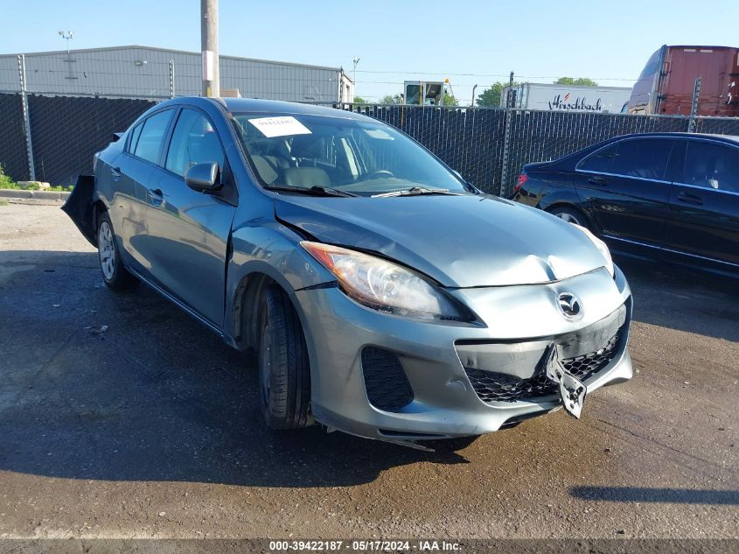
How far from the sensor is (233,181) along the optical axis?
341 centimetres

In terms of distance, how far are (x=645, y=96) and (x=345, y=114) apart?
14.7 m

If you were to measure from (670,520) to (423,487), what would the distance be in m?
1.02

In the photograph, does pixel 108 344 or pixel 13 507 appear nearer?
pixel 13 507

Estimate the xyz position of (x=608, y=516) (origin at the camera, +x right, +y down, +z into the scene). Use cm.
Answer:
(99, 100, 258)

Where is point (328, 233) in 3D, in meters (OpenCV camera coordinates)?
(-0.19, -0.20, 2.80)

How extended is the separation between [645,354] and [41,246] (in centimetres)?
660

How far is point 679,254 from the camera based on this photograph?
6.20 metres

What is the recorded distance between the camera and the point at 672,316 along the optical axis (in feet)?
18.1

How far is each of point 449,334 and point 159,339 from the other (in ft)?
8.86

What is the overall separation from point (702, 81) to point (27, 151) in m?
15.8

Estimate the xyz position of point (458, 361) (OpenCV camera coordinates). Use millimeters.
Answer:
(353, 336, 2453)

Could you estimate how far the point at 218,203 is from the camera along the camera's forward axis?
348cm

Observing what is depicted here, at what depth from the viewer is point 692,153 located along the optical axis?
6.38 meters

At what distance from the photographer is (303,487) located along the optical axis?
8.93 feet

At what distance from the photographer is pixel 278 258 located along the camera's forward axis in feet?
9.32

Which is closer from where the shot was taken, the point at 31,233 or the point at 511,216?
the point at 511,216

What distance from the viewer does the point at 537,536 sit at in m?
2.45

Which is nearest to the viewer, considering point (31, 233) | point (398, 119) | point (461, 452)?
point (461, 452)

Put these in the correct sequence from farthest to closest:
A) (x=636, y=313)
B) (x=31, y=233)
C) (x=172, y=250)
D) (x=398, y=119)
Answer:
(x=398, y=119) → (x=31, y=233) → (x=636, y=313) → (x=172, y=250)

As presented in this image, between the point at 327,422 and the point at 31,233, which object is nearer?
the point at 327,422

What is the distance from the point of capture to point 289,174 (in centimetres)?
346

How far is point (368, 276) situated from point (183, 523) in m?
1.23
